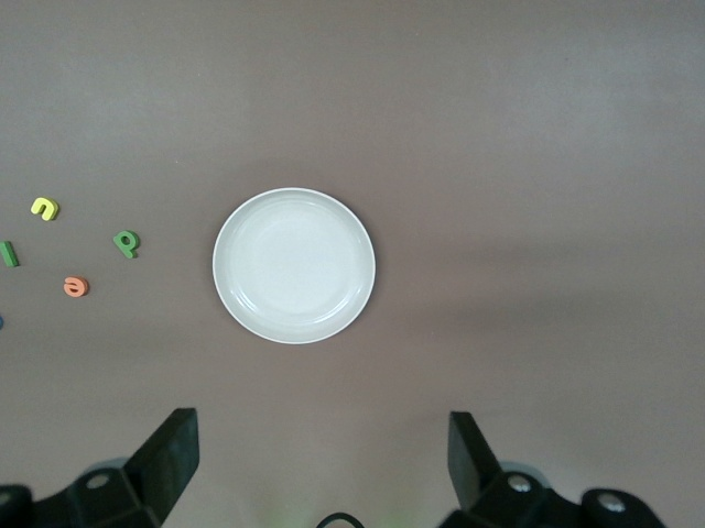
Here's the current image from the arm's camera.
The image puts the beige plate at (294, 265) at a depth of 0.54 m.
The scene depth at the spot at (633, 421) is 0.62 m.
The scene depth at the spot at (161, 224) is 0.53 m.
